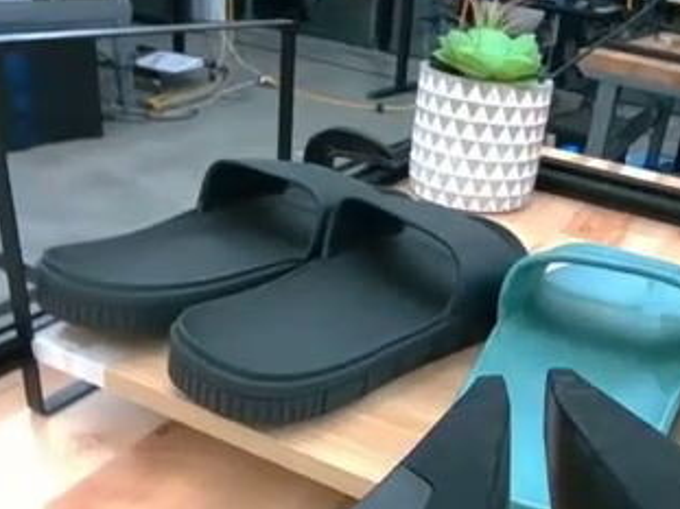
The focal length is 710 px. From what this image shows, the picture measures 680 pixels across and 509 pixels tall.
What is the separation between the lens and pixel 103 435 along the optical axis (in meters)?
0.365

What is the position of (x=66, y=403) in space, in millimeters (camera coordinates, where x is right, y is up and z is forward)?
(-137, -77, 387)

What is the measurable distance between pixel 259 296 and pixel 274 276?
0.100 ft

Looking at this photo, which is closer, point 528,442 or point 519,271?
point 528,442

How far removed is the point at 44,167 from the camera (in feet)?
9.877

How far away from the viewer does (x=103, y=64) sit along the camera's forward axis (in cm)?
364.2

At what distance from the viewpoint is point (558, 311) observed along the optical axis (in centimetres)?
34.6

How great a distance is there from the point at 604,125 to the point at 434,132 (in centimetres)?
149.4

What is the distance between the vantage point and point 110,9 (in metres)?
3.559

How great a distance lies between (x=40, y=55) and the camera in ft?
10.224

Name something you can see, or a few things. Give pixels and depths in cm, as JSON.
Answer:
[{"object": "shelf", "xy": [364, 433], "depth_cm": 30.2}]

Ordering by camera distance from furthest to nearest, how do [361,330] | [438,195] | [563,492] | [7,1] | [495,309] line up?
[7,1] > [438,195] > [495,309] > [361,330] > [563,492]

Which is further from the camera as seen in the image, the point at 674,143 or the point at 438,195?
the point at 674,143

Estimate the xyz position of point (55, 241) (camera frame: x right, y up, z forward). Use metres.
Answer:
(-0.886, 0.038, 2.425)

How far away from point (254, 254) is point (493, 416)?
304 mm

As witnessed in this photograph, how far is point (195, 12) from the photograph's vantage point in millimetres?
4388

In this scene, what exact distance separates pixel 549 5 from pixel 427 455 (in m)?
4.347

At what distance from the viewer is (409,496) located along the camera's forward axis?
6.5 cm
